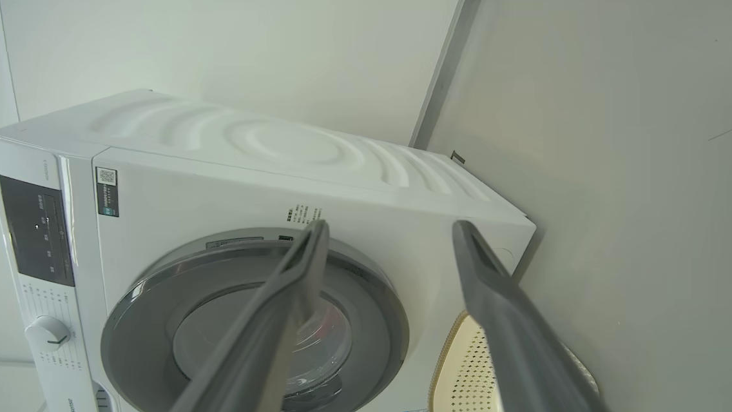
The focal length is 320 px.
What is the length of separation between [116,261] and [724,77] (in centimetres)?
77.6

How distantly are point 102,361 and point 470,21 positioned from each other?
113.3 cm

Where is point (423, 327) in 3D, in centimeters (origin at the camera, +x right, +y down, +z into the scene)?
(10.3, 22.0, 57.4)

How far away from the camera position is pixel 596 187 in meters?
0.471

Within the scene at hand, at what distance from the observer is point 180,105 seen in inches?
22.90

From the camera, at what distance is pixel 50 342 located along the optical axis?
1.479 feet

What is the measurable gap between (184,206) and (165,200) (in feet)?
0.070

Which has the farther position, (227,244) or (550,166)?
(550,166)

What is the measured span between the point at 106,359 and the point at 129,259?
166 mm

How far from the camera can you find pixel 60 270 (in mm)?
412

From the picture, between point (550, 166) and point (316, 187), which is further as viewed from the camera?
point (550, 166)

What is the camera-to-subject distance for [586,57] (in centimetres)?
52.2

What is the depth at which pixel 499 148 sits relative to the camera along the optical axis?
715 mm

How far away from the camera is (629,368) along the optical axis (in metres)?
0.388

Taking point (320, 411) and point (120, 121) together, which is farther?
point (320, 411)

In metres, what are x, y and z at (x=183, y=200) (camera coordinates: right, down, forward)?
(-0.223, -0.007, 0.392)

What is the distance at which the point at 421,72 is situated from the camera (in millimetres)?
901

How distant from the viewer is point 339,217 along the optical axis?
0.439 m

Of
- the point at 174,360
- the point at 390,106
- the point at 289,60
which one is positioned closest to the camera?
the point at 174,360

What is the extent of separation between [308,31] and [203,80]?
0.293 meters

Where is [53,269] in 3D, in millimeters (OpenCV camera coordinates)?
(-407, 82, 410)

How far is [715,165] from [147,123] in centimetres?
73.5

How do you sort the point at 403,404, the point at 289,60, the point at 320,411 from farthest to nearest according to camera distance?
the point at 289,60 > the point at 403,404 > the point at 320,411
